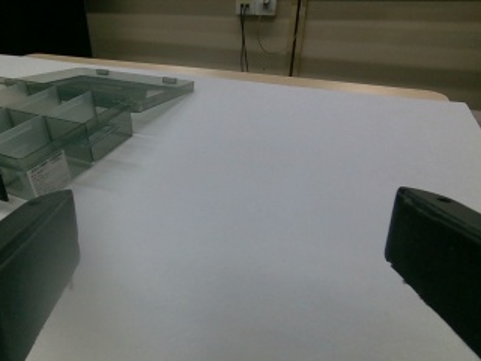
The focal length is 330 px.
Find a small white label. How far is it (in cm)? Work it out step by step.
Pixel: (48, 176)
Edge pixels: (30, 184), (68, 166)
Span in the image = sqrt((68 - 30)^2 + (184 - 166)^2) = 42 px
Real span ≈ 3.3 cm
Depth = focal length * real span / span in the image = 330 * 3.3 / 42 = 25.9 cm
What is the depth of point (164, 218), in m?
0.23
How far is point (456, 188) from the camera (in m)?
0.25
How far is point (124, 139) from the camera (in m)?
0.32
